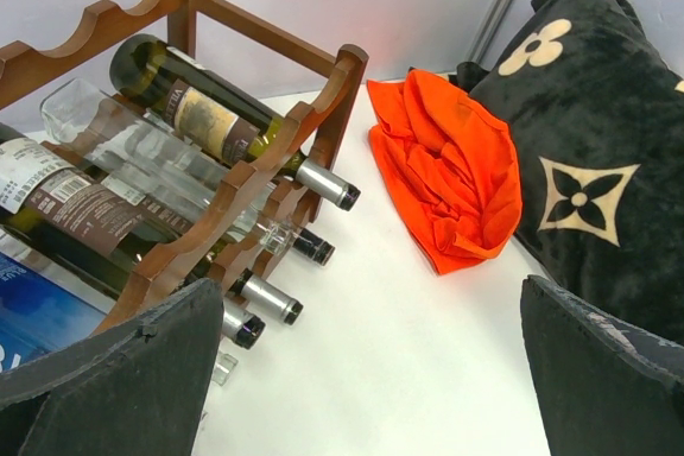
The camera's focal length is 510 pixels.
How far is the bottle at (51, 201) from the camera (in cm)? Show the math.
True size ≈ 7.1 cm
Edge pixels: (26, 242), (74, 166)
Size in pixels = √((74 - 26)² + (242 - 166)²) = 90 px
Depth = focal length × true size / size in pixels = 510 × 7.1 / 90 = 40.2 cm
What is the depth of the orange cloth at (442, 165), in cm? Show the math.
True size ≈ 19.7 cm
Edge pixels: (386, 184), (512, 142)
Size in pixels = √((512 - 386)² + (184 - 142)²) = 133 px
Depth = focal length × true size / size in pixels = 510 × 19.7 / 133 = 75.5 cm
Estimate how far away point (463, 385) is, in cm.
62.0
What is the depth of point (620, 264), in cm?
66.6
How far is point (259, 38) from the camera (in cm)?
54.4
